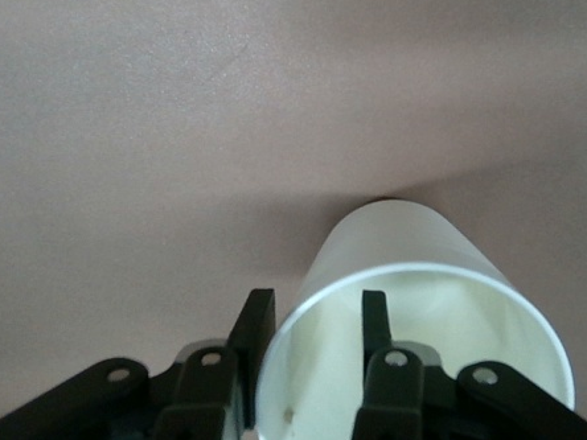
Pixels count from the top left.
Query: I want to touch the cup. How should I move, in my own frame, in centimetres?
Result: 5.0 centimeters right / 0.0 centimeters up / 3.1 centimeters forward
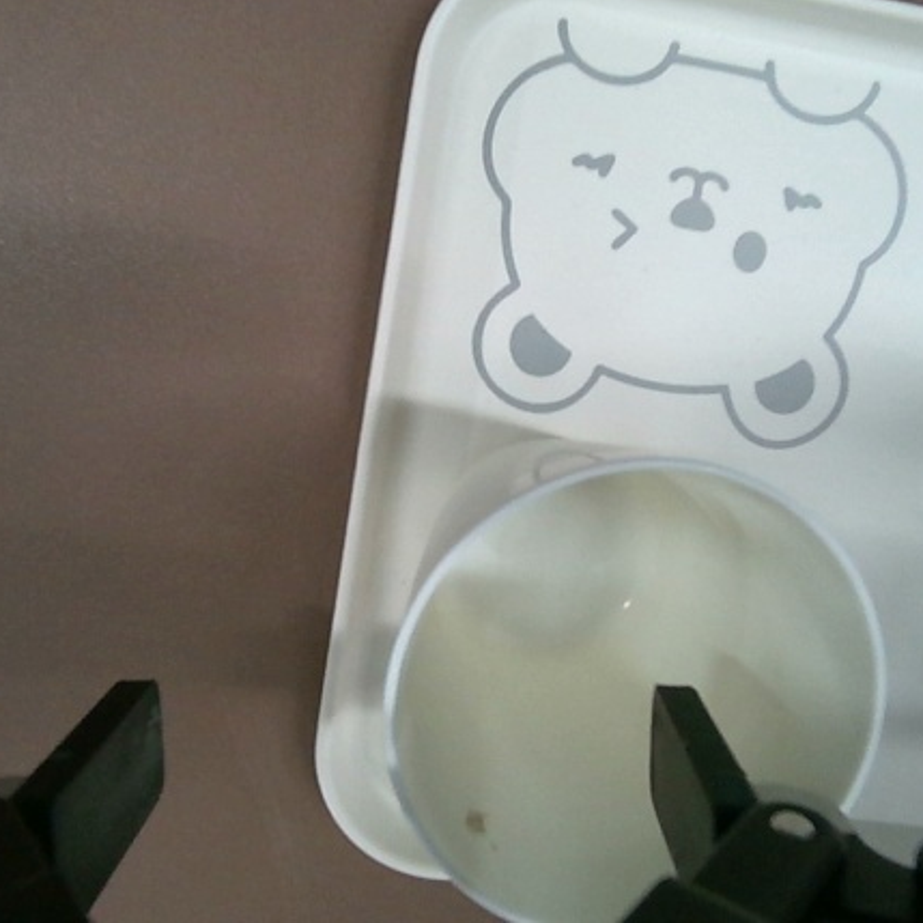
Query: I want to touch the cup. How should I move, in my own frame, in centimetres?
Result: 4.3 centimeters right / 1.9 centimeters up / 4.1 centimeters forward
